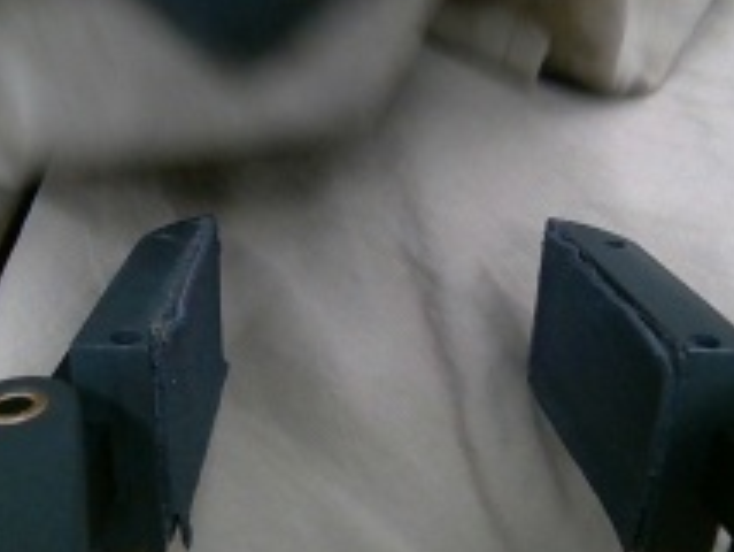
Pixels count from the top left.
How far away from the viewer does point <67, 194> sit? 11.0 centimetres
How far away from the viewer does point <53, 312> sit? 9.9 centimetres
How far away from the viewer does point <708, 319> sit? 7.2 centimetres
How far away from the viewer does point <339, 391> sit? 9.6 centimetres
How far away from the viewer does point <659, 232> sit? 10.8 centimetres
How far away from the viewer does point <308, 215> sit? 11.1 centimetres
